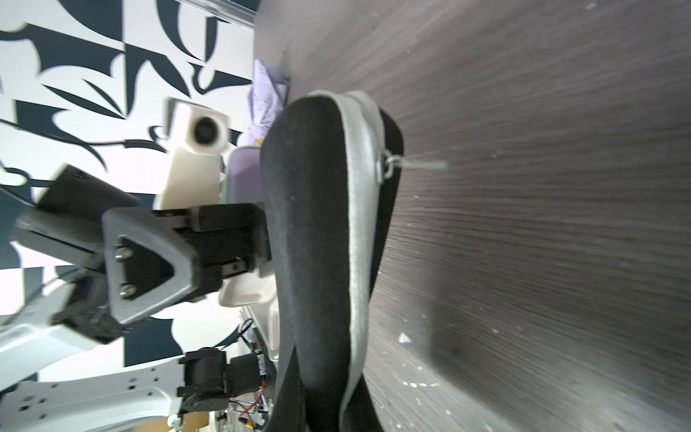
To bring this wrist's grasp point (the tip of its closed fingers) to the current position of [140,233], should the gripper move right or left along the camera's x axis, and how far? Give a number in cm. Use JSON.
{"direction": "left", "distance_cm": 10.4}

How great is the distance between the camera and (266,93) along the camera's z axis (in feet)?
1.262

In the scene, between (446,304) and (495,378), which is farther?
(446,304)

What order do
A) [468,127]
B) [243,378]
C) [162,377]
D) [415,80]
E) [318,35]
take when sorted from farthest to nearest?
[243,378] → [162,377] → [318,35] → [415,80] → [468,127]

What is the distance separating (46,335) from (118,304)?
0.547 ft

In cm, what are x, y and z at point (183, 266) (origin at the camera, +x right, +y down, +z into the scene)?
(-7.4, 2.2, 12.0)

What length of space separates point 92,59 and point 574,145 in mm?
815

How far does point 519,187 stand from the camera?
11.6 centimetres

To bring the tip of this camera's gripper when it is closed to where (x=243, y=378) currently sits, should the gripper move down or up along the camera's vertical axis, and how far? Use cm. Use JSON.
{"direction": "down", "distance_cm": 22.2}

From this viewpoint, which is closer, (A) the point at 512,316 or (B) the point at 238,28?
(A) the point at 512,316

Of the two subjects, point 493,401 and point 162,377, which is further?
point 162,377

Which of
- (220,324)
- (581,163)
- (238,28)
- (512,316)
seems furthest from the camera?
(220,324)

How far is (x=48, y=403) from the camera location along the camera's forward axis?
0.300 metres

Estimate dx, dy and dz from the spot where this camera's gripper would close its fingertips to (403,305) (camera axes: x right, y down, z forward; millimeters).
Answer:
(52, 10, 84)

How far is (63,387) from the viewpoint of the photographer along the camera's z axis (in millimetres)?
315

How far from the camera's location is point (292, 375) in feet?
0.228

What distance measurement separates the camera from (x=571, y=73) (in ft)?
0.330

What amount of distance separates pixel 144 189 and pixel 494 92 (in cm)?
72.3

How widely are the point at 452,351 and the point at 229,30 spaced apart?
2.683 ft

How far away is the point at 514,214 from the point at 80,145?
78.3 centimetres

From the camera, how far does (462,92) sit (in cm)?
14.2

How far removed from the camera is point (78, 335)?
22.1 centimetres

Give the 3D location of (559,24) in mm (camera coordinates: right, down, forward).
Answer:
(98, -78, 104)

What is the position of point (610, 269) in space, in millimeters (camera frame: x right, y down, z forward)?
(104, 18, 90)

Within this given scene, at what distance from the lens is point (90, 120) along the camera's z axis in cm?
53.8

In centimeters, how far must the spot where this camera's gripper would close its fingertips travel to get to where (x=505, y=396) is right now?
9.5

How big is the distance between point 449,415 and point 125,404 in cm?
45.6
